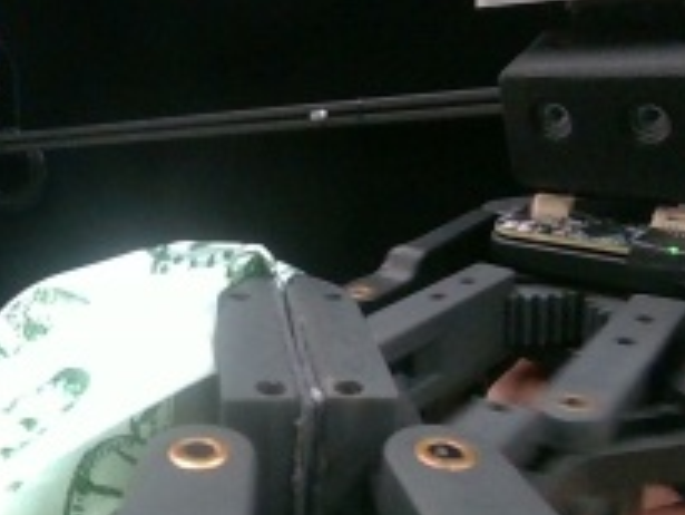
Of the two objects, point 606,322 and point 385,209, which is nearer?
point 606,322

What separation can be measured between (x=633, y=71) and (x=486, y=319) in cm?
5.7

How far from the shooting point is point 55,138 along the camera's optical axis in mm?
1401

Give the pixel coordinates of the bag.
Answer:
(5, 459)

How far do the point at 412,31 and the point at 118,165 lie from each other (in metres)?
0.626

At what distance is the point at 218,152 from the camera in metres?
1.351

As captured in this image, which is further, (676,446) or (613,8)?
(613,8)

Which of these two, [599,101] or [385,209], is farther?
[385,209]

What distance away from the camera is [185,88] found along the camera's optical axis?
1.352 m

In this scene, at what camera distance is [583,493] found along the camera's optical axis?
11.4cm

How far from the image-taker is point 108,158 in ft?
4.715

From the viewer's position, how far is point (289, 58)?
1.283 m

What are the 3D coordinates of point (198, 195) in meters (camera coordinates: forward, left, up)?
(1.388, 0.281, 0.120)

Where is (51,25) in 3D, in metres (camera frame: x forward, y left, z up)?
(1.408, 0.589, 0.475)

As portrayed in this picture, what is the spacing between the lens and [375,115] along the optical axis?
1.226 metres

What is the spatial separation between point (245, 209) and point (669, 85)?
1.241 metres

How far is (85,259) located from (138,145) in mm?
296

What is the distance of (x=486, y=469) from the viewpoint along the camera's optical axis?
0.073 meters
